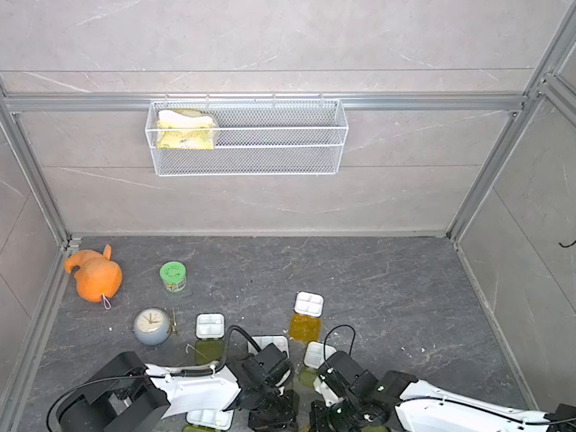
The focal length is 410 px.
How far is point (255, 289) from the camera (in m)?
1.112
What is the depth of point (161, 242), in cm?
122.4
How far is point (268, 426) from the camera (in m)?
0.784
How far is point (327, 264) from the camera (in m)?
1.166
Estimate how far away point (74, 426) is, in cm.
48.5
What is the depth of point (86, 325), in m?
1.037
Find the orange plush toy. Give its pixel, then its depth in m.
(98, 276), 1.030 m
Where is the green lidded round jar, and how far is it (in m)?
(173, 274), 1.078 m
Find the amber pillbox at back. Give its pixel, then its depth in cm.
(305, 324), 104.0 cm
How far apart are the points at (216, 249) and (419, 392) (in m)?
0.734
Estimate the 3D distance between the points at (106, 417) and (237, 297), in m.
0.627
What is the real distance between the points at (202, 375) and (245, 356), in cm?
16.0
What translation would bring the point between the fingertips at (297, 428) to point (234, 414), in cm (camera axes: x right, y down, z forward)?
-13.0, -1.8, 3.2
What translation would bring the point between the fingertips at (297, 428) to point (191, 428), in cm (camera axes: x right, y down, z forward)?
-22.1, 0.5, 1.2
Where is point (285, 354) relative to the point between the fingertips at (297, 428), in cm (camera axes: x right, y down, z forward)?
-3.8, -18.1, -13.1
